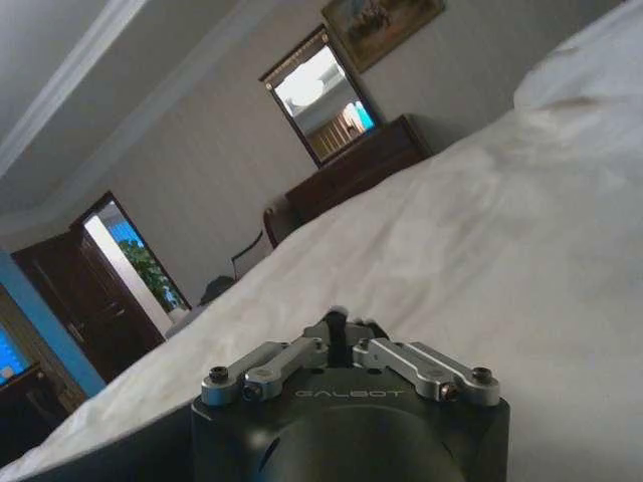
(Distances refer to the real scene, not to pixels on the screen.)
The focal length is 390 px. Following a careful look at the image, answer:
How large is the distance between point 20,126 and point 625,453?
13.700ft

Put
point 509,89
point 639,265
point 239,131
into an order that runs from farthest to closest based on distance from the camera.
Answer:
point 239,131 > point 509,89 > point 639,265

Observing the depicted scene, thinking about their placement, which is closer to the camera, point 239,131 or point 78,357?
point 239,131

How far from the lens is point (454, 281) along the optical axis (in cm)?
31.5

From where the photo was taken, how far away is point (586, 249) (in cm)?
24.2

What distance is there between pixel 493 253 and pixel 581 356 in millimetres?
153

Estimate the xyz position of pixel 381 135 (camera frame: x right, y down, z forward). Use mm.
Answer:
(479, -815, 2925)

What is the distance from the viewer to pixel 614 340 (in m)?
0.167

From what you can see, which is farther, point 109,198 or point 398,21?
point 109,198

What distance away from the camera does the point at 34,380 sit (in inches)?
115.82

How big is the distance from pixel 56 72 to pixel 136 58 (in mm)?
591

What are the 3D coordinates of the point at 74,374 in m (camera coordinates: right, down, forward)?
(-2.703, 1.452, 4.351)

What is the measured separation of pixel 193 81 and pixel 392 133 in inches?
83.07

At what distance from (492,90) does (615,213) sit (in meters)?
3.229

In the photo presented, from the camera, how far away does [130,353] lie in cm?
478.4

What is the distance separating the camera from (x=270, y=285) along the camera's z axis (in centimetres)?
78.8

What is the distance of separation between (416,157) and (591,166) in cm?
261.3

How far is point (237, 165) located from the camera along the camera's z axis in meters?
3.924

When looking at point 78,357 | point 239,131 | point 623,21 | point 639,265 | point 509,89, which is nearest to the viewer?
point 639,265

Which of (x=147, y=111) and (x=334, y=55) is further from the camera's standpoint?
(x=147, y=111)

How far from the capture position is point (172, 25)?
10.106 feet

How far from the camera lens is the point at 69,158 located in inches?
158.15

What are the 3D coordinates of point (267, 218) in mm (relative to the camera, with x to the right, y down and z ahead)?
(-397, -209, 3182)
